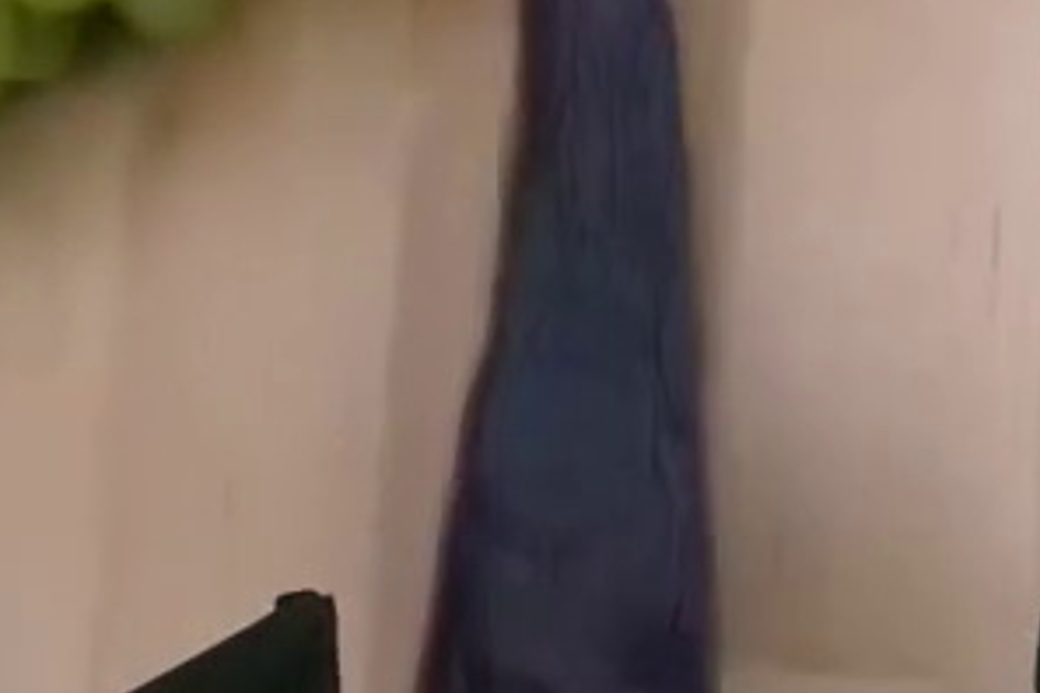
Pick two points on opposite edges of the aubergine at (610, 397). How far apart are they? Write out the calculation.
Real size ≈ 2.8 cm
Edges: (469, 385), (703, 406)
Apparent size = √((703 - 469)² + (406 - 385)²) = 235 px
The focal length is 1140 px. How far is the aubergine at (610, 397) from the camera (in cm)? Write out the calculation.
Depth = focal length × real size / apparent size = 1140 × 2.8 / 235 = 13.6 cm
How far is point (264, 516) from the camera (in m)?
0.17
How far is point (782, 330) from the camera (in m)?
0.16
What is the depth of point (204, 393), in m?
0.17
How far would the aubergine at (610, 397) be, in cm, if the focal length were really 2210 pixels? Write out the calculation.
Depth = focal length × real size / apparent size = 2210 × 2.8 / 235 = 26.3 cm
